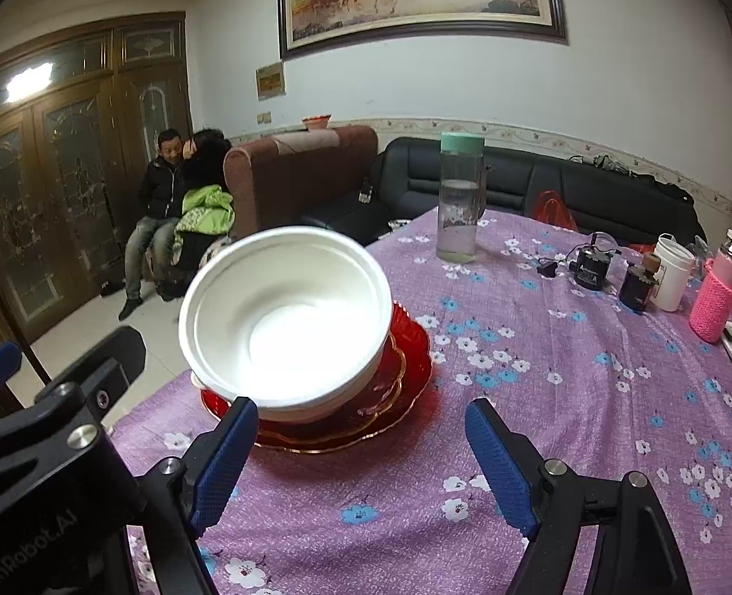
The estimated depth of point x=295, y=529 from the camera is 16.4 centimeters.
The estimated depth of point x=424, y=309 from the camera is 38.6 centimeters.
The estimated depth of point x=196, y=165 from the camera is 173.8 centimeters.
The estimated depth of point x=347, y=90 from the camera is 175.9 centimeters.
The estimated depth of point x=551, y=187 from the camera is 123.4 centimeters.
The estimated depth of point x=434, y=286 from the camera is 42.7 centimeters.
